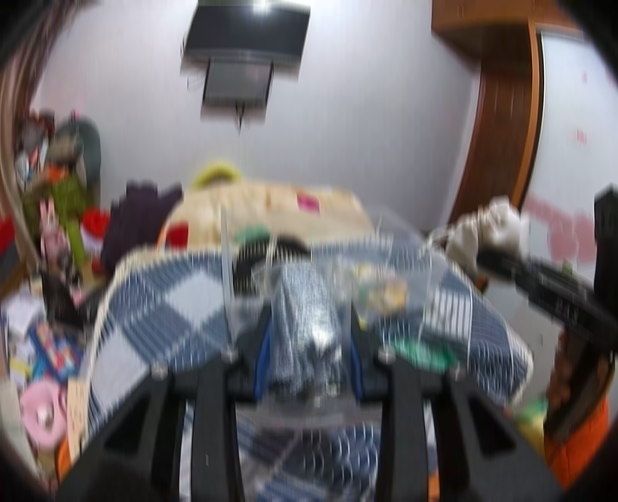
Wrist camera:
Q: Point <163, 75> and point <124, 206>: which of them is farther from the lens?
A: point <163, 75>
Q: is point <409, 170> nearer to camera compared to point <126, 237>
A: no
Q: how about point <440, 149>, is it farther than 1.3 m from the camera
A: yes
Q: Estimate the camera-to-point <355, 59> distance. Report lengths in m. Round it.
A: 1.2 m
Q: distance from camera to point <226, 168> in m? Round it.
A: 1.4 m
